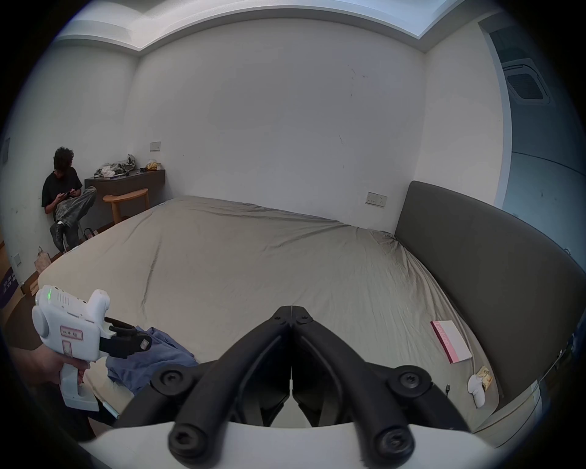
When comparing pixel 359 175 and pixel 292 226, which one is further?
pixel 359 175

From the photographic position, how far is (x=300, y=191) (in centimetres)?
135.5

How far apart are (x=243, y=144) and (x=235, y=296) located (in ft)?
3.910

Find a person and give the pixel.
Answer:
(63, 197)

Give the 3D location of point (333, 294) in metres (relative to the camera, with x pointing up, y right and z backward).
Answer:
(-0.222, 0.150, -0.610)

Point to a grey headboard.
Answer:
(475, 253)

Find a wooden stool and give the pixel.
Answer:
(126, 198)

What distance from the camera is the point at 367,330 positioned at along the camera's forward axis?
1.535 feet

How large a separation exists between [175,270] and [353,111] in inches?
58.73

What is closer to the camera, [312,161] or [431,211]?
[431,211]

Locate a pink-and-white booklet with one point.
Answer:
(450, 341)

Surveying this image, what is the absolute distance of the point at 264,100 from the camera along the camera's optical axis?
108.1 cm

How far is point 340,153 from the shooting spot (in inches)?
47.30

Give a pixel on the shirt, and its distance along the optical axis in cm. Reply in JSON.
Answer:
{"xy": [165, 352], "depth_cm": 26.9}

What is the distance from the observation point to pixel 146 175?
1.141 metres

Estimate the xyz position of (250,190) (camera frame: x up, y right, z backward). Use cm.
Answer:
(37.2, -35.8, -139.1)

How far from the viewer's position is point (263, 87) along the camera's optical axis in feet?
3.394

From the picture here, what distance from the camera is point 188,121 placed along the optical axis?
117.1 cm

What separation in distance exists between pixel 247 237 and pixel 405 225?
117.2cm

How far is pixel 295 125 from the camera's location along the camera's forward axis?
3.774ft

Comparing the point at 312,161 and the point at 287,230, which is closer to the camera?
the point at 287,230

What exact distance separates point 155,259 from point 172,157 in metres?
1.281
